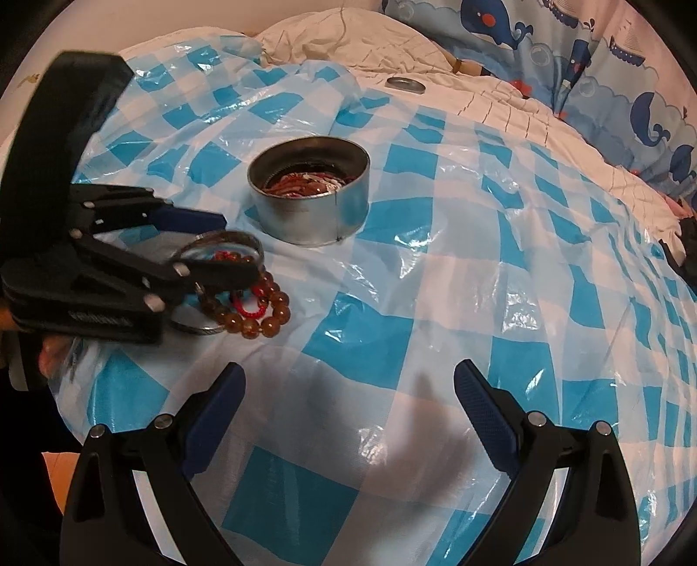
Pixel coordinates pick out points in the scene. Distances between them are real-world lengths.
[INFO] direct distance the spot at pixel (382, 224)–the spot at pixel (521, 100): 0.827m
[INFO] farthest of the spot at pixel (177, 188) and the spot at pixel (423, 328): The spot at pixel (177, 188)
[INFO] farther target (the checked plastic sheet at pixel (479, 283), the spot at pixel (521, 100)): The spot at pixel (521, 100)
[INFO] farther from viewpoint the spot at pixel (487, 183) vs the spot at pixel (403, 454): The spot at pixel (487, 183)
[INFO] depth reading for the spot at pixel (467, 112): 0.479m
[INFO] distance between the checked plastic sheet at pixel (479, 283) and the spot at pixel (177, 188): 0.308m
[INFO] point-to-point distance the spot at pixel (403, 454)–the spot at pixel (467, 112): 0.670m
